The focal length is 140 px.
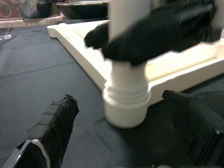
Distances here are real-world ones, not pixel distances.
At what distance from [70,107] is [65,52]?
34.6cm

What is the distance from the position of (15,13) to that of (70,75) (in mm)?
915

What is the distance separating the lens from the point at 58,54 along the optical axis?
39.1cm

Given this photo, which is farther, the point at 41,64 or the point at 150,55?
the point at 41,64

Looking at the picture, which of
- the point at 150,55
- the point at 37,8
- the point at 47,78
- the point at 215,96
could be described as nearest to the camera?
the point at 150,55

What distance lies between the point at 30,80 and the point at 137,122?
0.745 feet

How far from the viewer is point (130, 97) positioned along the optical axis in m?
0.152

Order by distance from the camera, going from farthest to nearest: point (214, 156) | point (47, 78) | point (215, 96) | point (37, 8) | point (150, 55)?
point (37, 8), point (47, 78), point (215, 96), point (150, 55), point (214, 156)

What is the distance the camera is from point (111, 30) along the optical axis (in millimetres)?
123

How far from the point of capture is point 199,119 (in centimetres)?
6.8

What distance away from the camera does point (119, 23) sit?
4.50 inches

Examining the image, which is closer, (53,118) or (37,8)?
(53,118)

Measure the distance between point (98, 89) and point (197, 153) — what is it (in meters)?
0.193

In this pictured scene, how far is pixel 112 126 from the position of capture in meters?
0.181

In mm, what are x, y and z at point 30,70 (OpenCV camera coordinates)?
(-184, -31, 312)

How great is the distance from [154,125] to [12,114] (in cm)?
19.8

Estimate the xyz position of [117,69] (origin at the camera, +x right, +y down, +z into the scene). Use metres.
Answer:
(0.004, -0.015, 0.142)

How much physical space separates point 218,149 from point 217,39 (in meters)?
0.095

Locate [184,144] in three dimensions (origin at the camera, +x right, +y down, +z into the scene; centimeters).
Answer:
(3.9, 3.3, 7.7)

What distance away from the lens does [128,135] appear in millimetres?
170

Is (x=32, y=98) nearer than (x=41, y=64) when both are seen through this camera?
Yes

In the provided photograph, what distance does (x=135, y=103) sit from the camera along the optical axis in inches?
6.15

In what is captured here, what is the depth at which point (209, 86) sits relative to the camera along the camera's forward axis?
0.247 meters
